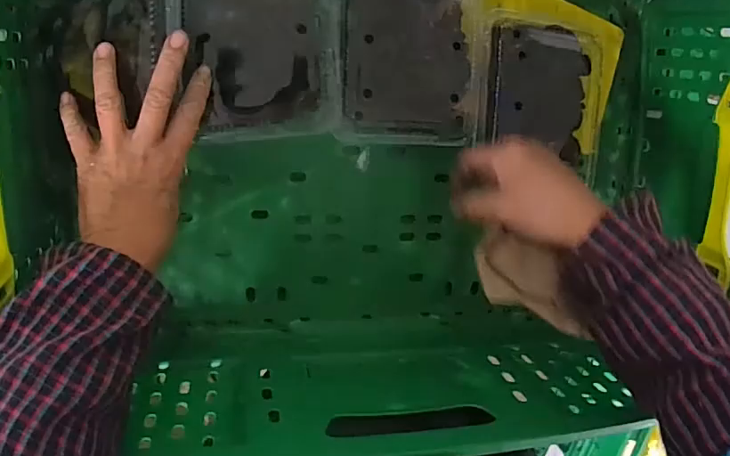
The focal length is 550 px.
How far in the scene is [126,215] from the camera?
0.340 m

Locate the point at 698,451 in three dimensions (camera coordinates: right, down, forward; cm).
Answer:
(22.3, 13.8, 29.1)

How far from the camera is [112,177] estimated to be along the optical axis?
341mm

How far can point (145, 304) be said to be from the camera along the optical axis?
31.9 centimetres

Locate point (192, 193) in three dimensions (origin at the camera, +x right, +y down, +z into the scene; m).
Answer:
(-0.155, -0.034, 0.479)

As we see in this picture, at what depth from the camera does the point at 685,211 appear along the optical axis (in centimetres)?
47.4

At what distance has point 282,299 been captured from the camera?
523 mm

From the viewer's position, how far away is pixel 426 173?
1.715ft

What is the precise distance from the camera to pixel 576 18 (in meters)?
0.497

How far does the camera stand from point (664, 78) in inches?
19.57

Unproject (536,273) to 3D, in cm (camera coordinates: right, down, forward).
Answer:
(13.1, 3.2, 40.4)

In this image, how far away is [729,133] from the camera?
406 mm
